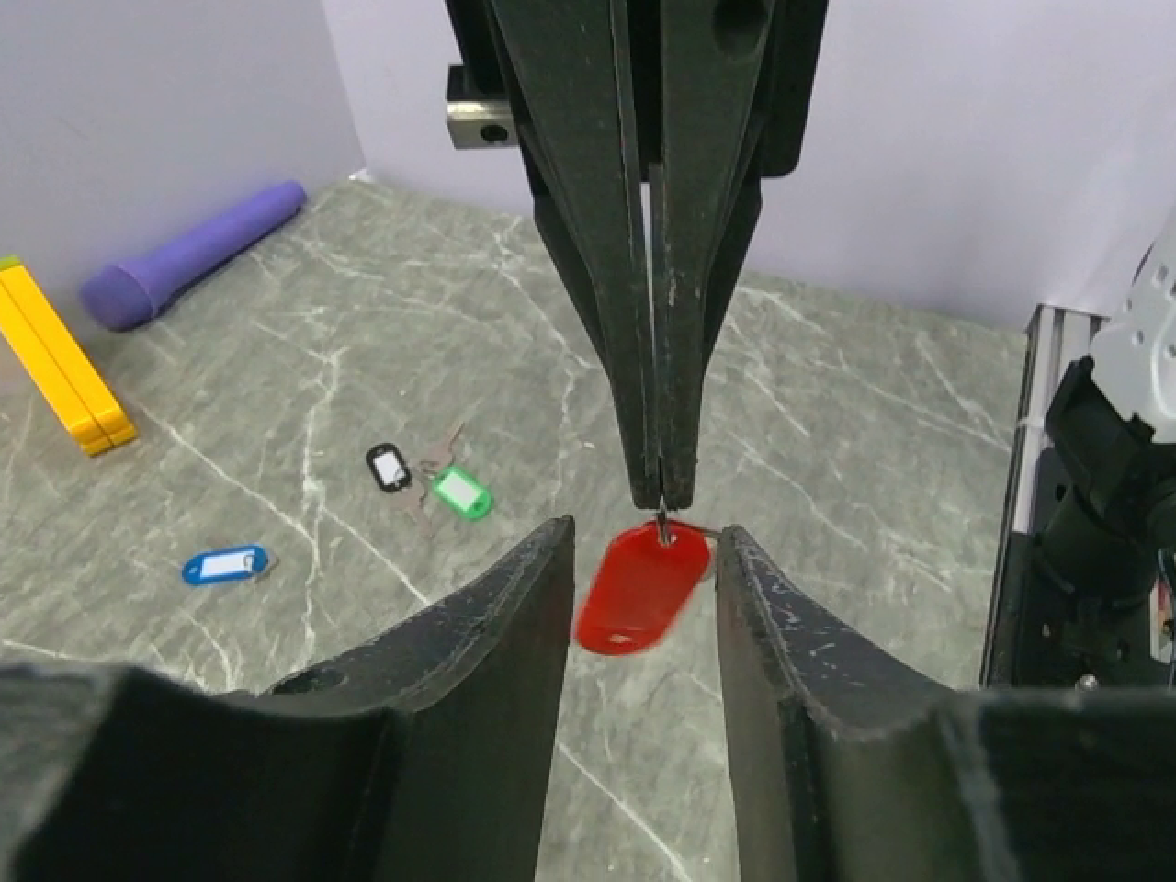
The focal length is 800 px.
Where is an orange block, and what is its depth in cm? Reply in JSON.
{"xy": [52, 355], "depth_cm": 52.4}
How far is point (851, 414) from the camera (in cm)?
59.0
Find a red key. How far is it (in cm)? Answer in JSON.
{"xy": [634, 592], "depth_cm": 16.6}
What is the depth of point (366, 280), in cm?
70.2
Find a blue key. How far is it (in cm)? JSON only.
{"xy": [225, 565], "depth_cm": 47.5}
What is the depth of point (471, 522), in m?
0.508
